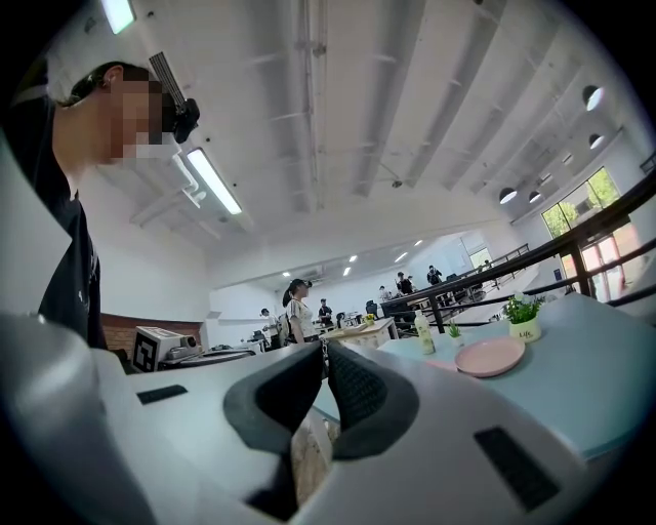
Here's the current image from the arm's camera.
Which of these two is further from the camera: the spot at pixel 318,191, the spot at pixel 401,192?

the spot at pixel 401,192

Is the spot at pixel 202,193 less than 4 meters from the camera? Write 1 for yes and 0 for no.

1

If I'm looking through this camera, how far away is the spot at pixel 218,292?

3.15 meters

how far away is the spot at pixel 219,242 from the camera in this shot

3.18 meters

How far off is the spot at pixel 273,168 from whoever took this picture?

2.24 meters

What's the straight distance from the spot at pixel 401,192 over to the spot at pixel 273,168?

3.29 meters

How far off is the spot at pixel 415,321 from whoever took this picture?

0.68 meters

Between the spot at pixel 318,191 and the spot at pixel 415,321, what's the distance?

2.89 meters

